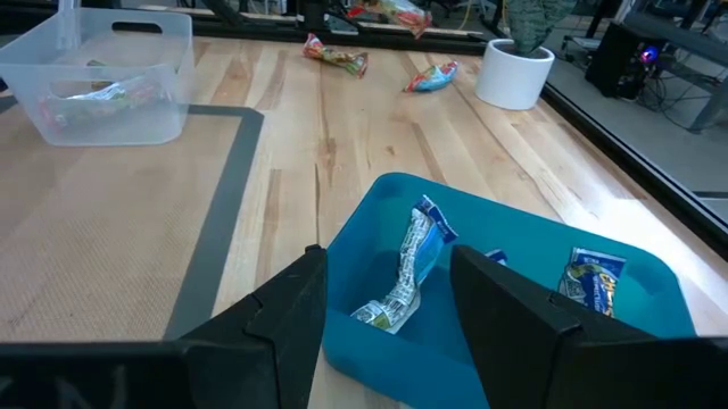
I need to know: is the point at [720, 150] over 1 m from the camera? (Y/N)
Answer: Y
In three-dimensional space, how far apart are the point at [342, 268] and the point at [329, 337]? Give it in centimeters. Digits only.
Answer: 4.7
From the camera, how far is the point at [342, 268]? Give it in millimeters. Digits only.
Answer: 231
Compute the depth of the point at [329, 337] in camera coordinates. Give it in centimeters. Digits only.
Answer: 19.7
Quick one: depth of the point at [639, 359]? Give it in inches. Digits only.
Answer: 1.7
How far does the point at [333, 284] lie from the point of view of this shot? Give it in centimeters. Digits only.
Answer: 22.2
